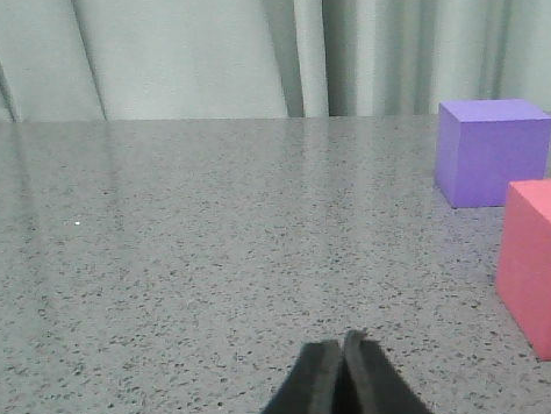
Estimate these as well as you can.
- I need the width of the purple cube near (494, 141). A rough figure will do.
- Looks like 76 mm.
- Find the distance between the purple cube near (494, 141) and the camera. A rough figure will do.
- It's about 369 mm away.
